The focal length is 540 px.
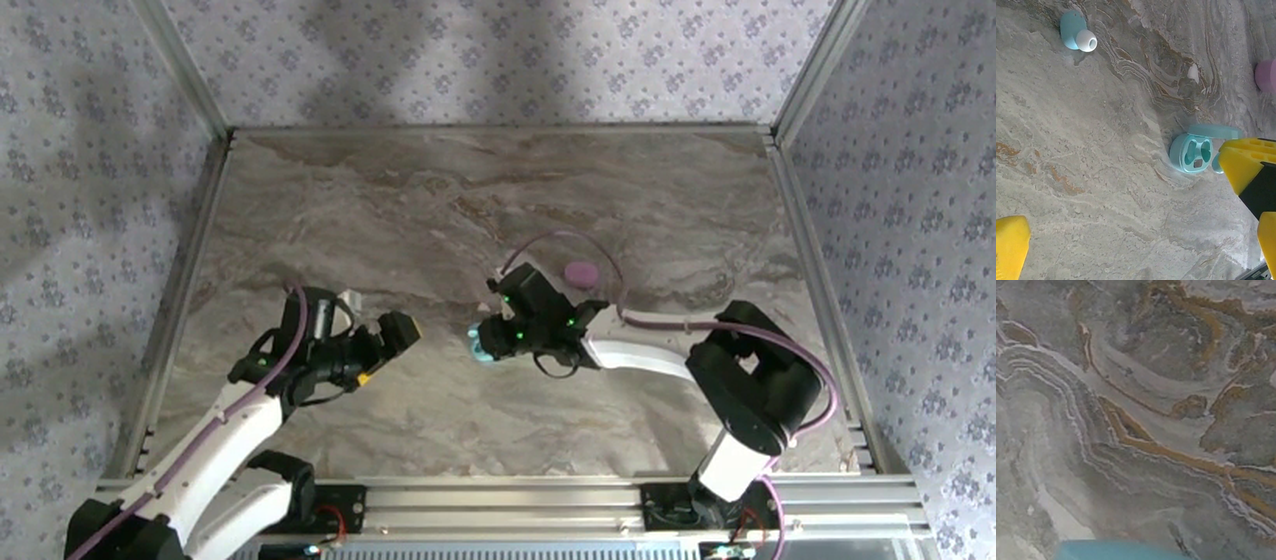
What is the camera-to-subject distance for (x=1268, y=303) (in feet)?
0.467

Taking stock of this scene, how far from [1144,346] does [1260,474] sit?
5.0cm

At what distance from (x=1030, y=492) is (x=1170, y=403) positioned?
0.165 feet

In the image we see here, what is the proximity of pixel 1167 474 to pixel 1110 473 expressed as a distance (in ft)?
0.057

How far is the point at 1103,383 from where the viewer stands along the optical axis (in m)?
0.158

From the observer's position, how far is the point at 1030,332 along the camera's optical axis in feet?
0.571

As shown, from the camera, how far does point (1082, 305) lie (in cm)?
16.8

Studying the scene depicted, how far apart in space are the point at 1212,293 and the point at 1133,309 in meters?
0.024

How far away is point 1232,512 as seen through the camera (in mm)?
133

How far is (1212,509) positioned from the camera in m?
0.135

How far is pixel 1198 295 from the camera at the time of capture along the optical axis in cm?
15.2

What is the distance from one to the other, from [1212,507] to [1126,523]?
0.025 meters

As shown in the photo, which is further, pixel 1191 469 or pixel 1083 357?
pixel 1083 357

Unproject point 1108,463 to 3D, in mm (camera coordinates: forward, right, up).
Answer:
(151, -8, -13)

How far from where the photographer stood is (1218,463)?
0.137 m

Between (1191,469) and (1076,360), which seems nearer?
(1191,469)

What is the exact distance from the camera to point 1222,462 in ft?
0.450

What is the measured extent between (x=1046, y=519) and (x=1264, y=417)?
0.069 meters

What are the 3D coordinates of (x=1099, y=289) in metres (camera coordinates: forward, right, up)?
(0.167, -0.011, 0.039)

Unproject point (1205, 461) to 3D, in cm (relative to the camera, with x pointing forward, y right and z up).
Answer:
(13.9, 1.8, -1.1)
